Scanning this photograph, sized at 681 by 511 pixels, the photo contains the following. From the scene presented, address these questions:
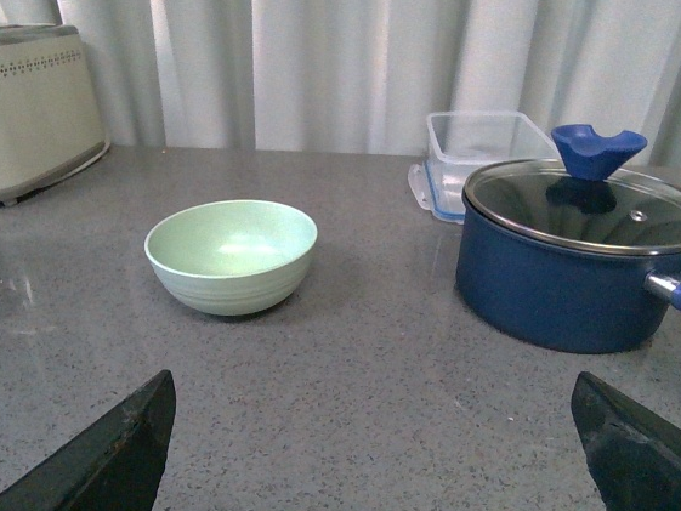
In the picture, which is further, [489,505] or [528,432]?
[528,432]

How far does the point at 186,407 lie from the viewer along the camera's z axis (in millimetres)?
293

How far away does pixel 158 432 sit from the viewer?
0.087m

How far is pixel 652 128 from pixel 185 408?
74.7 cm

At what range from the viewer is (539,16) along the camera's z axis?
663 mm

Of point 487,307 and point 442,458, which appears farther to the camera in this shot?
point 487,307

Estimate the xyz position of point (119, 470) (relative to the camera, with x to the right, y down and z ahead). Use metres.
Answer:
(-0.035, 0.034, 0.075)

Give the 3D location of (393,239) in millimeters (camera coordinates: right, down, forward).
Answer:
(55, -16, 501)

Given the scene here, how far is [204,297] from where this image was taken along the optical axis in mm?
337

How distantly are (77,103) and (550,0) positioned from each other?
653 mm

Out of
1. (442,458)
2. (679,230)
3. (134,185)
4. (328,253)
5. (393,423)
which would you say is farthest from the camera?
(134,185)

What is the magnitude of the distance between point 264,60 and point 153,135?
0.234 meters

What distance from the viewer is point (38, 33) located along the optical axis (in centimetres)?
58.8

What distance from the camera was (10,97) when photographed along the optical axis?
54.0cm

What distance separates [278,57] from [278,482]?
0.604m

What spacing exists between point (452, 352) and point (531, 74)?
52.1cm

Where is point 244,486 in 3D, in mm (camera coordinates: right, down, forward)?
(-50, 121, 246)

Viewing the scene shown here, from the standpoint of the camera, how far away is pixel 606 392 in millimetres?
91

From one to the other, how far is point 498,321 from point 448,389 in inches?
3.15

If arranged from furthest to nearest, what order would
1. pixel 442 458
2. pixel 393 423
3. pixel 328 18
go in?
pixel 328 18
pixel 393 423
pixel 442 458

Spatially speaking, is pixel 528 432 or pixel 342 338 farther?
pixel 342 338

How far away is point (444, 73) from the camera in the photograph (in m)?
0.711

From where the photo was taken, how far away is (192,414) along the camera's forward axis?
28.8 centimetres
